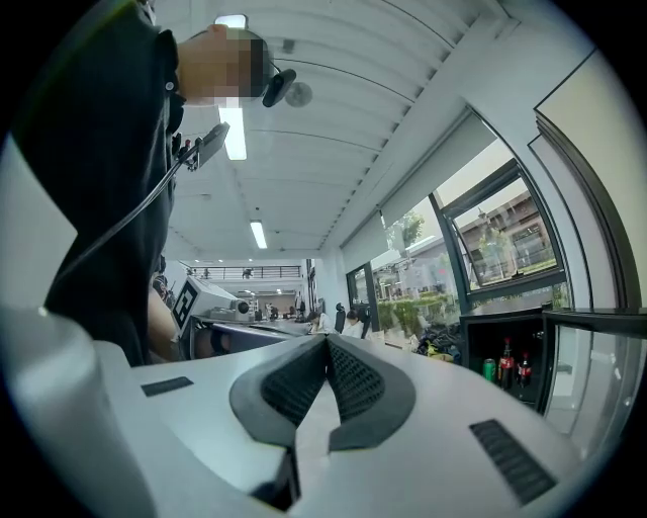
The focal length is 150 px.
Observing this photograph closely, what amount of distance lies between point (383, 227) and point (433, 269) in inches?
37.36

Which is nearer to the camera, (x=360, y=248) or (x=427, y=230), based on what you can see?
(x=427, y=230)

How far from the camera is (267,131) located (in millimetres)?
1224

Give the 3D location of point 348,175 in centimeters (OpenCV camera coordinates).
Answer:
(27.5, -116.3, 197.9)

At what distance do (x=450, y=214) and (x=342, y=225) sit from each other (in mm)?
1975

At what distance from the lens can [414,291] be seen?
1.779m

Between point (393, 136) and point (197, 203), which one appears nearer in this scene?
point (393, 136)

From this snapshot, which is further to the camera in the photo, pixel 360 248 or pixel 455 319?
pixel 360 248

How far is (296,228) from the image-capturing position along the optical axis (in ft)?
10.515

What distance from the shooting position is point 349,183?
2144 mm

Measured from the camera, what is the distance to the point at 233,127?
2.737 ft

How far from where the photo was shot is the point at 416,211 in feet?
5.505

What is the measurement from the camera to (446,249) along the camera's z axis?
1.333 meters

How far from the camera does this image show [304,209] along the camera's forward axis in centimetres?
263.8

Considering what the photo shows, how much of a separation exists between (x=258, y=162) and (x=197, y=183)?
0.948 meters

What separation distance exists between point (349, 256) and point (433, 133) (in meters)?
2.580

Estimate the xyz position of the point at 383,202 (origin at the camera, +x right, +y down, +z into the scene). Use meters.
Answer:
(0.821, -0.831, 2.136)
